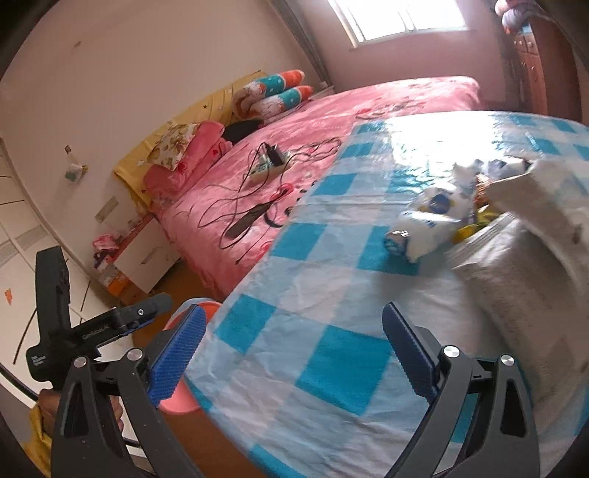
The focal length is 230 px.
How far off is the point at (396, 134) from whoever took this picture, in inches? roughly 13.9 inches
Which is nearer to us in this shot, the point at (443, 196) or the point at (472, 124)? the point at (443, 196)
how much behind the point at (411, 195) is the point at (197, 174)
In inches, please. roughly 47.9 inches
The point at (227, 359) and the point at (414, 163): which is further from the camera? the point at (414, 163)
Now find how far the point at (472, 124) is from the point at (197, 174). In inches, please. roughly 62.0 inches
